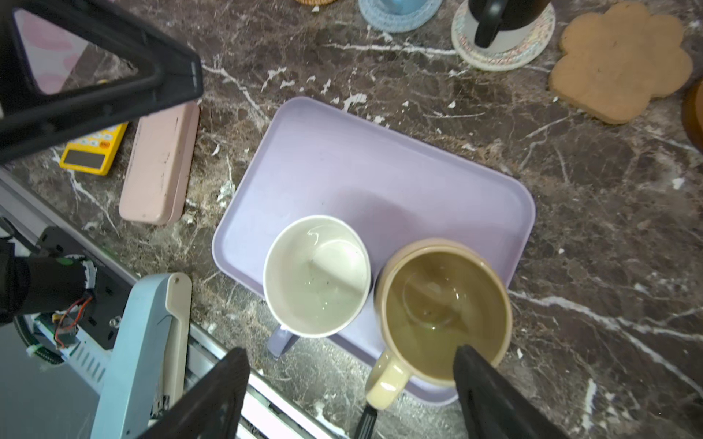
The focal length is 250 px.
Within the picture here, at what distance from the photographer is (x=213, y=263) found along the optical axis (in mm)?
308

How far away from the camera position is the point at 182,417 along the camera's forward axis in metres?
0.062

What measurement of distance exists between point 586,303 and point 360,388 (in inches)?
9.00

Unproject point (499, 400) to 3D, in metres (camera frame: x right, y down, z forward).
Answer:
(0.041, 0.046, 0.066)

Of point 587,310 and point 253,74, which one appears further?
point 253,74

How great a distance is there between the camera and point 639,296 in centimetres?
22.3

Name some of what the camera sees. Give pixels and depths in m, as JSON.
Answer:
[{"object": "tray", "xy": [342, 152], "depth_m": 0.296}, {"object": "lavender mug", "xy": [317, 275], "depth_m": 0.272}, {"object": "paw coaster", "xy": [620, 57], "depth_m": 0.252}, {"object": "pale yellow mug", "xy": [443, 307], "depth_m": 0.239}]

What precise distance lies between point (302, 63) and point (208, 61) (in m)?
0.150

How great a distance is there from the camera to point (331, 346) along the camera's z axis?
266 mm

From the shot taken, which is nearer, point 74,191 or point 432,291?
point 432,291

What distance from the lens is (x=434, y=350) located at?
20.4 centimetres

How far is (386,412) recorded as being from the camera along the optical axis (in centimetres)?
24.6

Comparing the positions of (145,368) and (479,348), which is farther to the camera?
(145,368)

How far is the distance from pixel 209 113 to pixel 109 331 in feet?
0.959

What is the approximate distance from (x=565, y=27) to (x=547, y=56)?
38 mm

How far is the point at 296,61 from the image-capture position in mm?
334

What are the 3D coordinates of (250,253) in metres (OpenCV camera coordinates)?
(-0.118, 0.039, 0.297)

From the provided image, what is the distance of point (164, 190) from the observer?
304 millimetres
